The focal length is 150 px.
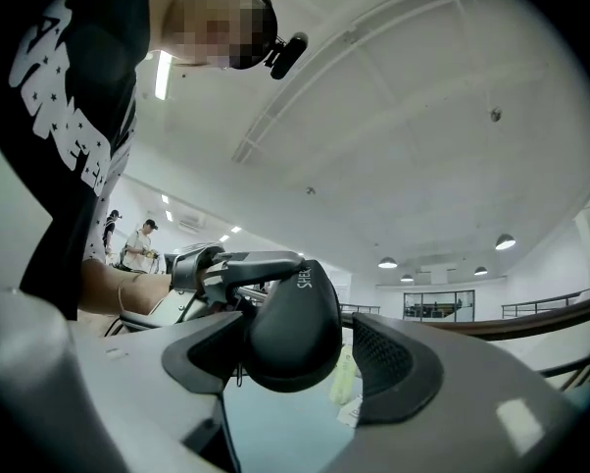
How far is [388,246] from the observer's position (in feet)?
16.496

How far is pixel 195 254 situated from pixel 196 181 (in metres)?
3.416

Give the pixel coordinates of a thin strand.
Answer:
[239, 376]

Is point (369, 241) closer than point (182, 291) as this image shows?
No

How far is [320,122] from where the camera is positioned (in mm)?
2135

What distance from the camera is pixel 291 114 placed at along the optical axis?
6.799ft

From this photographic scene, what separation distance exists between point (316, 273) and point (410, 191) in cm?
404.2

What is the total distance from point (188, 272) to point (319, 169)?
11.082 ft

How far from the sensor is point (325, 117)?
2.042 metres

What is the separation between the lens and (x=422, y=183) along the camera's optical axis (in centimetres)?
262.4

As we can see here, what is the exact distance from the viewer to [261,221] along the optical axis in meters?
3.452

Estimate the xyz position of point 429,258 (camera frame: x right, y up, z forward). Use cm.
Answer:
(534.0, -84.2, 464.8)

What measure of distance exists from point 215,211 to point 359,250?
478.4cm

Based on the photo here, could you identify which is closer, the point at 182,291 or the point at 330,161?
the point at 182,291

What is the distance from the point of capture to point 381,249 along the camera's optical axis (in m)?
5.282

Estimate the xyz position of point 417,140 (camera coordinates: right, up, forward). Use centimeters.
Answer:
(215.2, 170.4, 192.4)

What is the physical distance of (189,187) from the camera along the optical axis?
2612 mm

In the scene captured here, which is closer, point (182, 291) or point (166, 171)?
point (182, 291)
